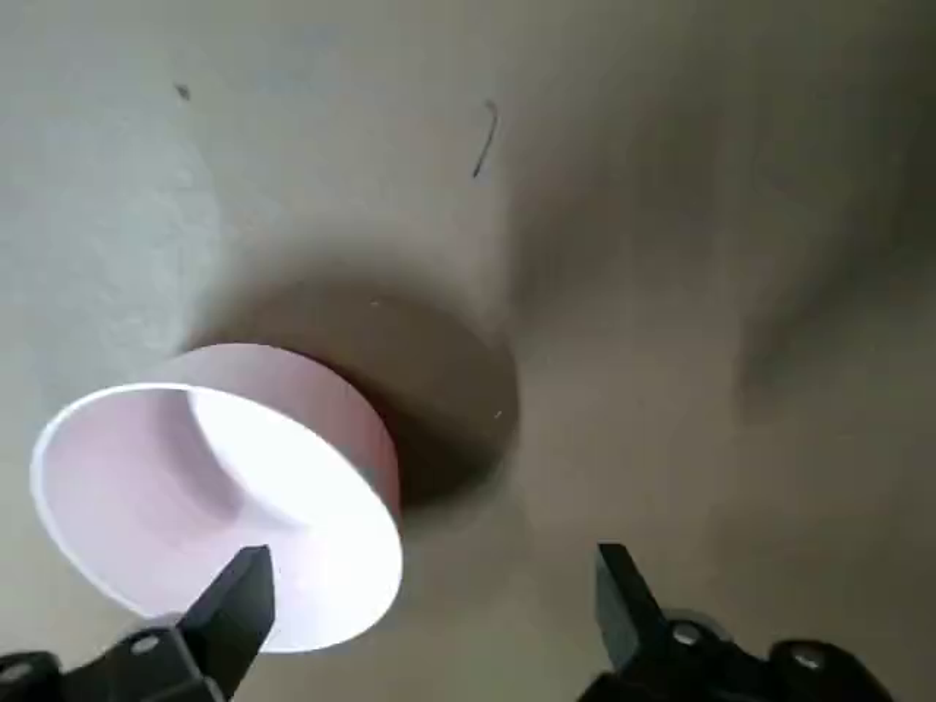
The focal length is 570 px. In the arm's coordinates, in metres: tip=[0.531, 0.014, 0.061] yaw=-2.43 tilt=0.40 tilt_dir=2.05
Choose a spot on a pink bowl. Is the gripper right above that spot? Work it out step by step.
Pink bowl: pixel (244, 445)
Spot straight below the gripper: (463, 421)
Error right in the image: about -0.089 m
Error up in the image: about -0.017 m
Image right, in the arm's axes = (cos(yaw), sin(yaw)) = (cos(-2.43), sin(-2.43)) = (-0.757, -0.653)
Image up, in the arm's axes = (-sin(yaw), cos(yaw)) = (0.653, -0.757)
Move = error right * image right + error up * image up = -0.089 * (-0.757, -0.653) + (-0.017) * (0.653, -0.757) = (0.056, 0.071) m
New position = tip + move = (0.531, 0.014) + (0.056, 0.071) = (0.587, 0.085) m
Length of the move = sqrt(0.056^2 + 0.071^2) = 0.090 m
Lined up (within 0.02 m)? 0.090 >= 0.02, so no
